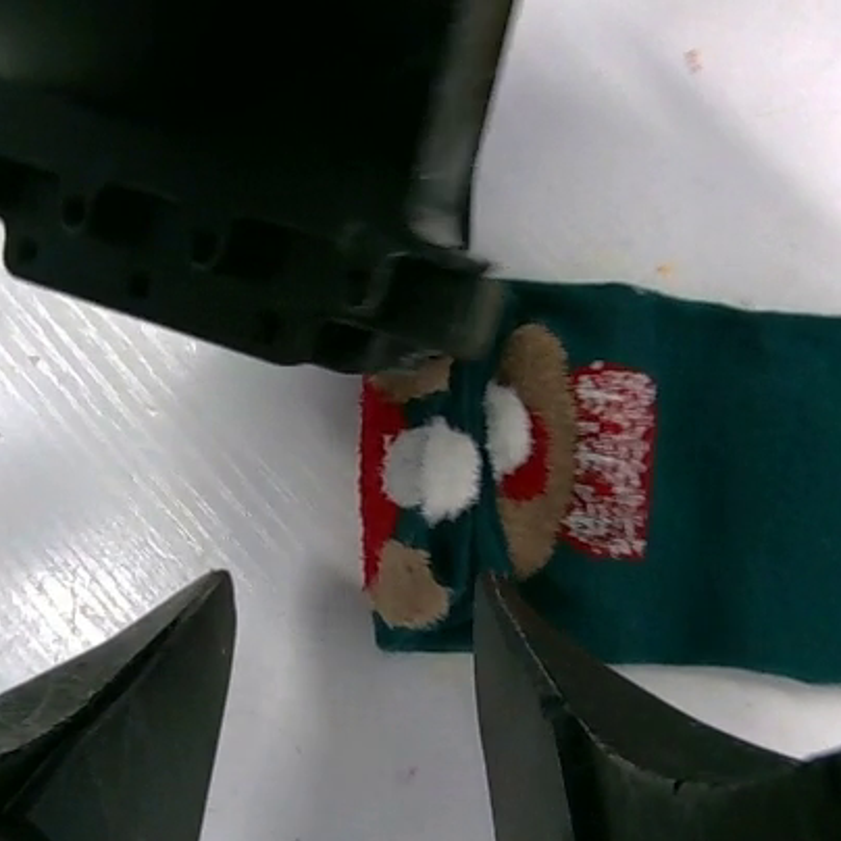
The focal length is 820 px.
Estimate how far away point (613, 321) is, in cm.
18.2
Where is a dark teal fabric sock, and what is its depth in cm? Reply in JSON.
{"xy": [781, 494], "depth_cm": 18.4}
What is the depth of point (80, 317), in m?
0.195
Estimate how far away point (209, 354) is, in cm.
19.4
